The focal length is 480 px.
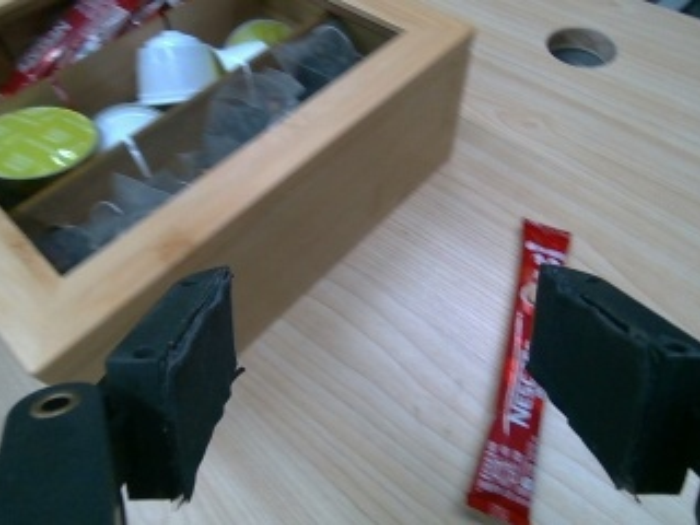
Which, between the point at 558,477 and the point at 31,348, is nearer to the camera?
the point at 31,348

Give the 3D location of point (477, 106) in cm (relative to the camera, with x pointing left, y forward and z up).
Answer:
(-8.6, 32.2, 10.6)

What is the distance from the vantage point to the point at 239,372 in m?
0.22

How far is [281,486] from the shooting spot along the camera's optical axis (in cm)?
20.0

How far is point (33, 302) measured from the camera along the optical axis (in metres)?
0.15

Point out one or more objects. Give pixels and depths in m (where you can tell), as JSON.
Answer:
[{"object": "flat red sachet", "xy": [519, 383]}, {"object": "wooden tea box", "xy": [241, 219], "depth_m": 0.174}]

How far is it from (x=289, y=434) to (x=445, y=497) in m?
0.07

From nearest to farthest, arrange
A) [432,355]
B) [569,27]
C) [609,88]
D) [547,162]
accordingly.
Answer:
[432,355], [547,162], [609,88], [569,27]

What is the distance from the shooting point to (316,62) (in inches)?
9.28

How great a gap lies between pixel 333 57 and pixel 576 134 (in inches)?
6.58

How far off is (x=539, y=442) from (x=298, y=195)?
5.82 inches

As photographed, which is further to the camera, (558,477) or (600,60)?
(600,60)

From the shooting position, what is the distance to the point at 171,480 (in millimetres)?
68

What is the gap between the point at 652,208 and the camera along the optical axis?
0.27m

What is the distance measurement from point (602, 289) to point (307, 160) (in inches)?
4.90

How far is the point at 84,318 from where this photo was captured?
0.15 metres

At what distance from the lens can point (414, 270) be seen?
0.26 metres

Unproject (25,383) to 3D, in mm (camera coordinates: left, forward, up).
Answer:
(158, 227, -59)
